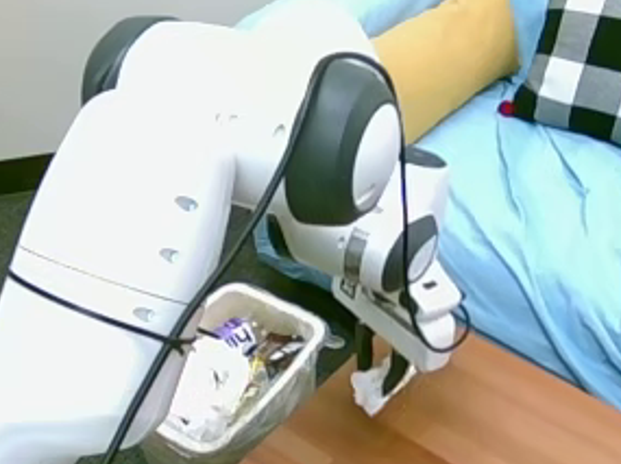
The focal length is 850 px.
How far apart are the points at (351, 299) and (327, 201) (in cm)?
61.5
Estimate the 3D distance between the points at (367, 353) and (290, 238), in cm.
28.5
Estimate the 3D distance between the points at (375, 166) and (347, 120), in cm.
3.3
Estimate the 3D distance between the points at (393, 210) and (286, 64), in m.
0.40
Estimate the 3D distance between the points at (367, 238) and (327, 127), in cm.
40.3
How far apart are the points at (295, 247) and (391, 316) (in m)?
0.19
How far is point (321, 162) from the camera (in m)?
0.50
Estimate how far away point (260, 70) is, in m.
0.51
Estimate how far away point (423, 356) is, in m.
1.04
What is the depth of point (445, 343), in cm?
103.4
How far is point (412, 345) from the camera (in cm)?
105.1
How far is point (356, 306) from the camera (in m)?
1.12
